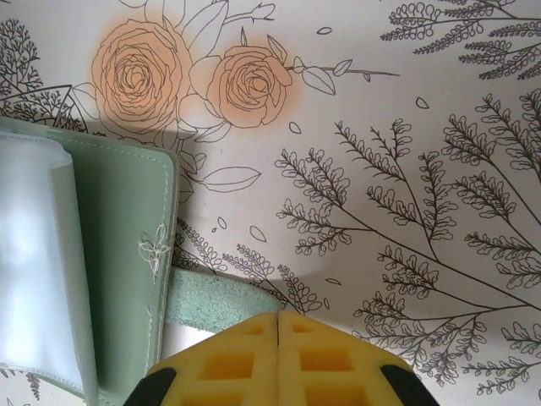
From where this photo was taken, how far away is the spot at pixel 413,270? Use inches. 4.0 in
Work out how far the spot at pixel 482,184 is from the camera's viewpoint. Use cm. 9.3 cm
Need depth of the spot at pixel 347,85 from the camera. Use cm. 9.9 cm
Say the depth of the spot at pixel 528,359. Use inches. 3.8 in
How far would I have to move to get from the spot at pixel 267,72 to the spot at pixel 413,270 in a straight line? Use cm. 7.7 cm
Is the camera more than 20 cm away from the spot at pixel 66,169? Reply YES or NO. NO
